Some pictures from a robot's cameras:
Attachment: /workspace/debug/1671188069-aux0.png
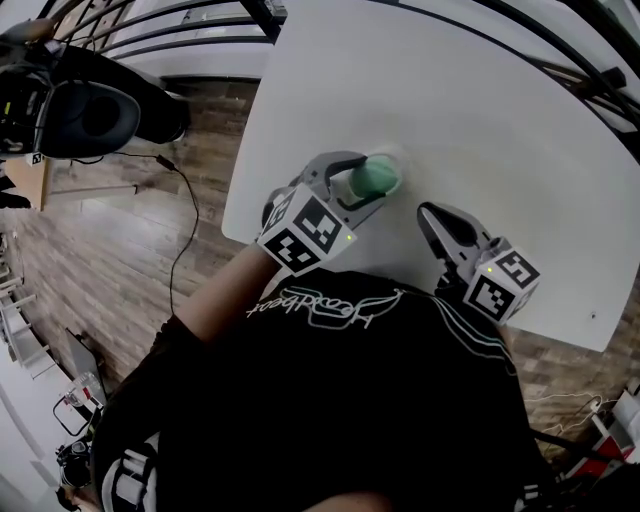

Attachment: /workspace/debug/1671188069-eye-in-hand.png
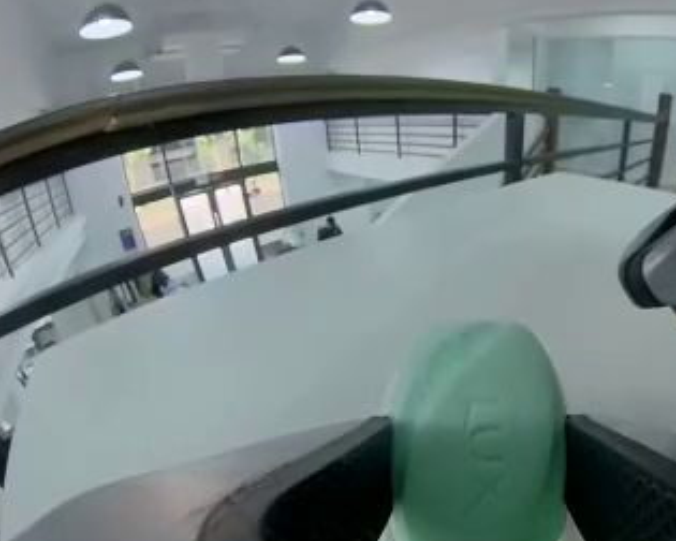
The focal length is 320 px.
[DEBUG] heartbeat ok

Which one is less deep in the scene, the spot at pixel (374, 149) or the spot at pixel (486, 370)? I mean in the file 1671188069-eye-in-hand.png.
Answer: the spot at pixel (486, 370)
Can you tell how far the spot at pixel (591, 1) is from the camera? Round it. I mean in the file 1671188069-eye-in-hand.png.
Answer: around 203 centimetres
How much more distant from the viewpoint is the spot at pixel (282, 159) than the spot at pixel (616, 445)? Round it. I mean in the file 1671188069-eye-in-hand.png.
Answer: around 617 centimetres
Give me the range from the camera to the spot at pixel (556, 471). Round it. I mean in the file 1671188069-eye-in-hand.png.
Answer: around 7 centimetres
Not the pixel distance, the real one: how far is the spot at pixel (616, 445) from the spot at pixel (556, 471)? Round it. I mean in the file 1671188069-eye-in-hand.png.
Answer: around 2 centimetres
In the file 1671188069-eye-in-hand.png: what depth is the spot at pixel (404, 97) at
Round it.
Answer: around 55 centimetres
